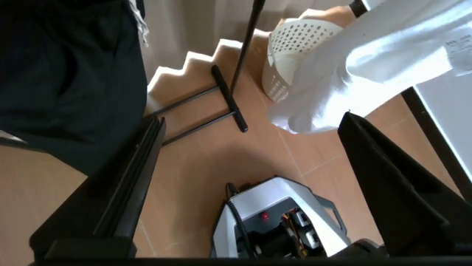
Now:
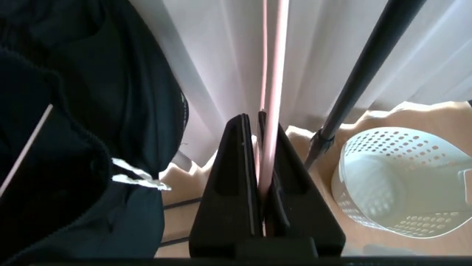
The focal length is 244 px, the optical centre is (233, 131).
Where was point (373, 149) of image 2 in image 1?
[290, 47]
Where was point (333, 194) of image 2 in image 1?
[265, 90]
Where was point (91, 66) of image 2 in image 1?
out of view
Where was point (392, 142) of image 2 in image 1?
[303, 37]
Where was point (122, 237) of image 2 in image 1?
[120, 82]
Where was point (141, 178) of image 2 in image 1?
[134, 12]
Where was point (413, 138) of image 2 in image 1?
[317, 29]
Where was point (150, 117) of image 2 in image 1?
out of view
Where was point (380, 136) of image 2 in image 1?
[294, 31]
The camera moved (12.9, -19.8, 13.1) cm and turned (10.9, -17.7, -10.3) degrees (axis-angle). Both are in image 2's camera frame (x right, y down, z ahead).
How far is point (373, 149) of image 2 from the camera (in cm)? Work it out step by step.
In image 1: (290, 47)
Lens distortion: small
Corrected for the turn = (290, 47) rotated by (-10.9, 17.7, 10.3) degrees = (386, 108)
Disparity in y = 108 - 149 = -41 px
Pixels from centre = 108 - 131 = -23 px
Depth = (focal length * move down - pixels from centre * move ahead) / disparity = (244 * (-19.8) - (-23) * 13.1) / (-41) = (-4831.2 - (-301.3)) / (-41) = -4529.9 / (-41) = 110.5 cm
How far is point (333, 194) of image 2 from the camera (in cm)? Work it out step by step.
In image 1: (265, 90)
Lens distortion: small
Corrected for the turn = (265, 90) rotated by (-10.9, 17.7, 10.3) degrees = (350, 149)
Disparity in y = 149 - 194 = -45 px
Pixels from centre = 149 - 131 = 18 px
Depth = (focal length * move down - pixels from centre * move ahead) / disparity = (244 * (-19.8) - 18 * 13.1) / (-45) = (-4831.2 - 235.8) / (-45) = -5067 / (-45) = 112.6 cm
